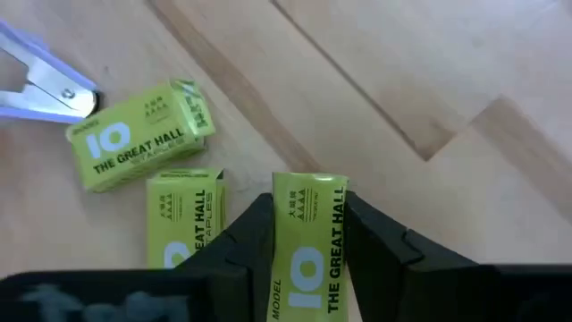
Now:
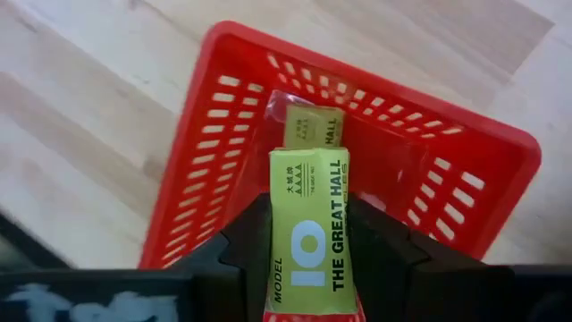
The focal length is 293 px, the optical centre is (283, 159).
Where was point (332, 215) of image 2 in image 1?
moved
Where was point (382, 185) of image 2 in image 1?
out of view
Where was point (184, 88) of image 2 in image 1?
out of view
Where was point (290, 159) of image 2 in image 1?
moved
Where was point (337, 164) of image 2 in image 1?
moved
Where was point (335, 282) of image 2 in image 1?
moved
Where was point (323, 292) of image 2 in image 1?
moved
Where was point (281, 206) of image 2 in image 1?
moved
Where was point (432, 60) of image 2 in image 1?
out of view
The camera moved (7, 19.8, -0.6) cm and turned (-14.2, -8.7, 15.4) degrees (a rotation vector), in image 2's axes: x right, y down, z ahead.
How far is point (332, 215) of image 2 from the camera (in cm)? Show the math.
Match in image 1: it moved, so can't triangulate
Depth by eye ≈ 9.7 cm
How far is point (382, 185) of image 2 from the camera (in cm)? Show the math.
Match in image 1: out of view, so can't triangulate
Depth by eye ≈ 15.2 cm
